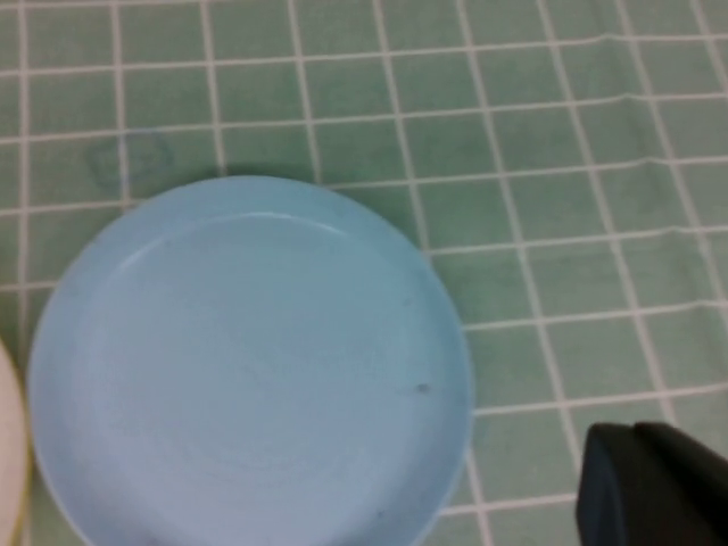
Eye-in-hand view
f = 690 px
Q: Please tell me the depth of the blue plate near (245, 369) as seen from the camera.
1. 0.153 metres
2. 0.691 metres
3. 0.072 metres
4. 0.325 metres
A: 4. 0.325 metres
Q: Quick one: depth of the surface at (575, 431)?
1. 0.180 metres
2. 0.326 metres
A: 2. 0.326 metres
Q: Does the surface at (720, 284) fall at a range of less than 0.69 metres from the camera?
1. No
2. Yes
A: 2. Yes
